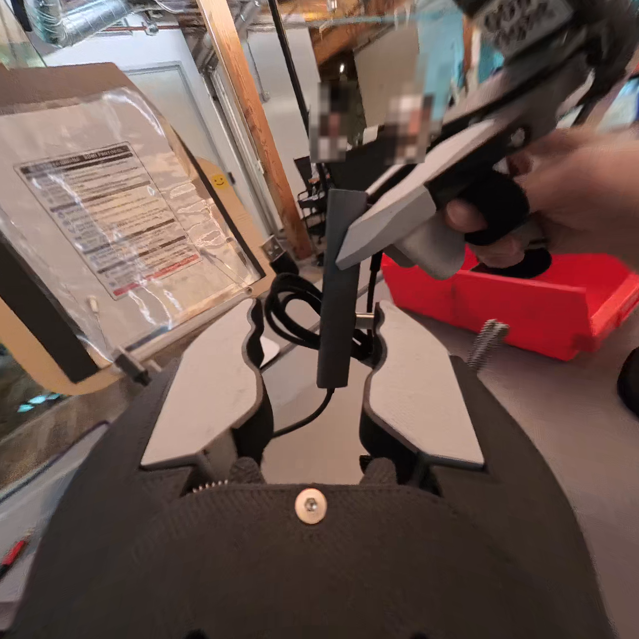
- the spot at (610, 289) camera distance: 0.4 meters.
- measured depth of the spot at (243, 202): 4.0 meters.
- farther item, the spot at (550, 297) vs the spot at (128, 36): The spot at (128, 36).
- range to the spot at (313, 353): 0.5 meters.
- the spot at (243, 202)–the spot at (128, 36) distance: 1.9 meters.
